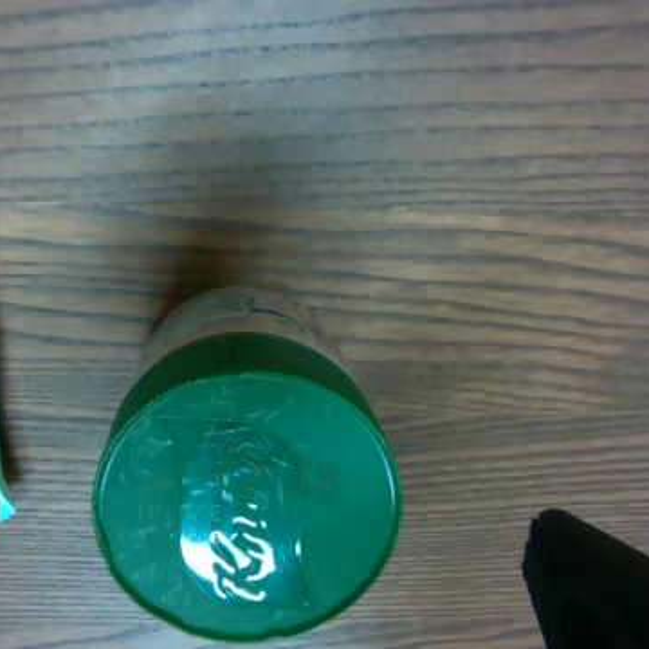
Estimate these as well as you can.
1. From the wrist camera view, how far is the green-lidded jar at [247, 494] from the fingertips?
~1.6 centimetres
